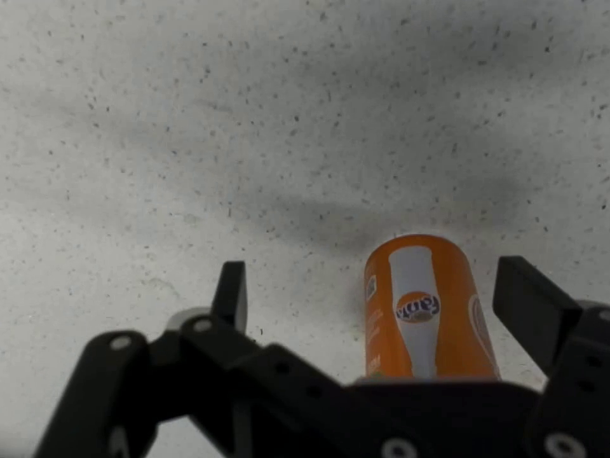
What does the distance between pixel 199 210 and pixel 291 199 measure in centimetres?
5.1

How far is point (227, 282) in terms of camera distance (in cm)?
13.9

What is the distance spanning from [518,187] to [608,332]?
0.382ft

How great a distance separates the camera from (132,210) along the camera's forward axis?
250 mm

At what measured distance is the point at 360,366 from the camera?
314mm

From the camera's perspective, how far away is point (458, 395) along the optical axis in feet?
0.312

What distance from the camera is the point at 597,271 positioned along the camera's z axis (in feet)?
0.803

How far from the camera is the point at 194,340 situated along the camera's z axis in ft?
0.358

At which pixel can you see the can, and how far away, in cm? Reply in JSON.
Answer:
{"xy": [424, 324], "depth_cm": 19.2}

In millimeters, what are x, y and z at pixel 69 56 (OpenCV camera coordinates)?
(-104, -76, 201)

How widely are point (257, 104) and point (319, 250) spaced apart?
88 millimetres

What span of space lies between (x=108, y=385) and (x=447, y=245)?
0.584 feet

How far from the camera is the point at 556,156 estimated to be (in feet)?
0.685

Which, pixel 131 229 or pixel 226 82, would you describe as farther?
pixel 131 229

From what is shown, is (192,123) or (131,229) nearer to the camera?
(192,123)

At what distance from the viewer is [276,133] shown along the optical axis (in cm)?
21.4

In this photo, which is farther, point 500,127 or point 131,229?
point 131,229

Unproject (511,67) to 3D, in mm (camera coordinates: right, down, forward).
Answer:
(81, -63, 188)
